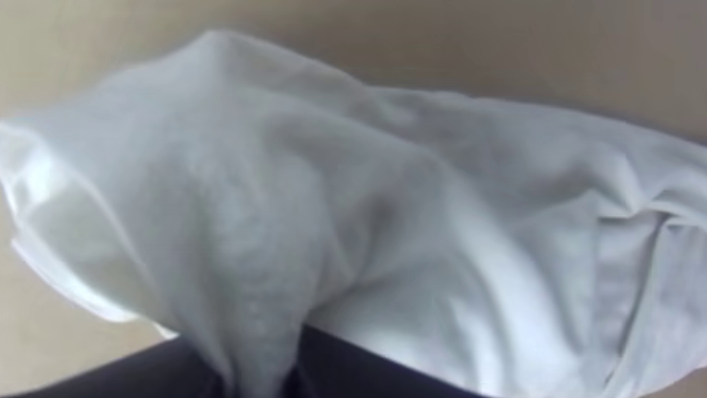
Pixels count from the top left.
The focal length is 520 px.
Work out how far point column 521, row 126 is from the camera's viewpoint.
23.4 cm
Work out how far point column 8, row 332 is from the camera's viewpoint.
13.2 cm
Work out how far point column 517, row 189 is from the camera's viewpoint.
22.5 cm
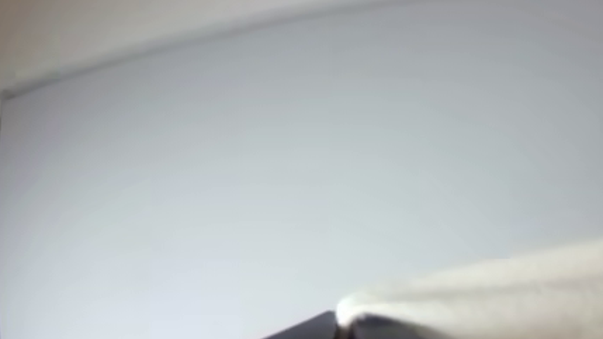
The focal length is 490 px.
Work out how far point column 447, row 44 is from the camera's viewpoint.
89.0 cm
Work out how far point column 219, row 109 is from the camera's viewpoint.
90.9 cm
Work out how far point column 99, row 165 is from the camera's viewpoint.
90.9 cm
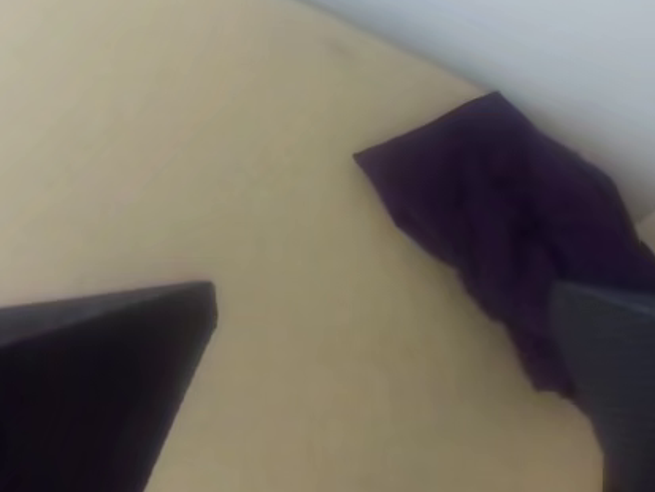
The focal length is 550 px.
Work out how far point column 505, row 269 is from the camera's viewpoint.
40.3 cm
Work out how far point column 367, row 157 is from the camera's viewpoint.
43.5 cm
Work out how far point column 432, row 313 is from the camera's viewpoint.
41.0 cm
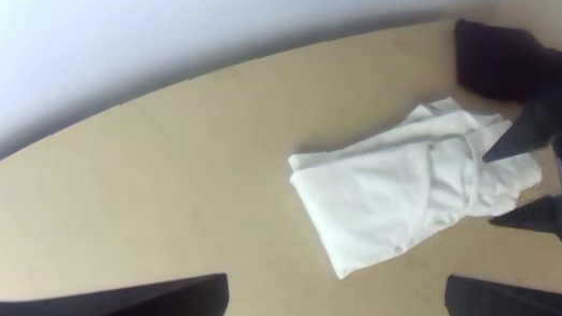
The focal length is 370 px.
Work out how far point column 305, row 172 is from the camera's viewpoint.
42.7 cm
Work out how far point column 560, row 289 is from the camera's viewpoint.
39.3 cm
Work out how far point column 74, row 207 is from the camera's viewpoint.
39.7 cm
